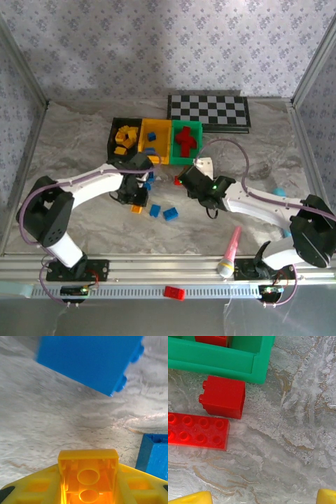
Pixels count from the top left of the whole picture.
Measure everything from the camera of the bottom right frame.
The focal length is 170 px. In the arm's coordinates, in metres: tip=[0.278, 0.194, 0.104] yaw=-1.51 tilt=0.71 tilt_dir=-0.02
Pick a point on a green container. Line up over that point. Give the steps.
Green container: pixel (211, 356)
Going straight down, the gripper lands at: (259, 490)
Error right in the picture ≈ -0.048 m
Error up in the picture ≈ 0.130 m
Picture right, in the arm's axes = (cos(yaw), sin(yaw)) = (cos(-1.51), sin(-1.51)) = (0.061, -0.998)
Picture up, in the arm's axes = (-sin(yaw), cos(yaw)) = (0.998, 0.061)
Move = error right * picture right + error up * picture up = -0.048 * (0.061, -0.998) + 0.130 * (0.998, 0.061) = (0.127, 0.056) m
Goal = tip + move = (0.278, 0.194) + (0.127, 0.056) = (0.405, 0.250) m
Length of the move = sqrt(0.127^2 + 0.056^2) = 0.139 m
Lined up before the move (within 0.02 m)? 0.139 >= 0.02, so no
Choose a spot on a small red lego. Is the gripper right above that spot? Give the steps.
Small red lego: pixel (223, 397)
Going straight down, the gripper lands at: (259, 490)
Error right in the picture ≈ -0.037 m
Error up in the picture ≈ 0.091 m
Picture right, in the arm's axes = (cos(yaw), sin(yaw)) = (cos(-1.51), sin(-1.51)) = (0.061, -0.998)
Picture up, in the arm's axes = (-sin(yaw), cos(yaw)) = (0.998, 0.061)
Move = error right * picture right + error up * picture up = -0.037 * (0.061, -0.998) + 0.091 * (0.998, 0.061) = (0.089, 0.042) m
Goal = tip + move = (0.278, 0.194) + (0.089, 0.042) = (0.367, 0.236) m
Length of the move = sqrt(0.089^2 + 0.042^2) = 0.098 m
Lined up (within 0.02 m)? 0.098 >= 0.02, so no
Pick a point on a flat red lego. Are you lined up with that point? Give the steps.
Flat red lego: pixel (195, 431)
Going straight down, the gripper lands at: (259, 490)
Error right in the picture ≈ -0.065 m
Error up in the picture ≈ 0.059 m
Picture right, in the arm's axes = (cos(yaw), sin(yaw)) = (cos(-1.51), sin(-1.51)) = (0.061, -0.998)
Picture up, in the arm's axes = (-sin(yaw), cos(yaw)) = (0.998, 0.061)
Move = error right * picture right + error up * picture up = -0.065 * (0.061, -0.998) + 0.059 * (0.998, 0.061) = (0.055, 0.068) m
Goal = tip + move = (0.278, 0.194) + (0.055, 0.068) = (0.333, 0.262) m
Length of the move = sqrt(0.055^2 + 0.068^2) = 0.087 m
Lined up (within 0.02 m)? 0.087 >= 0.02, so no
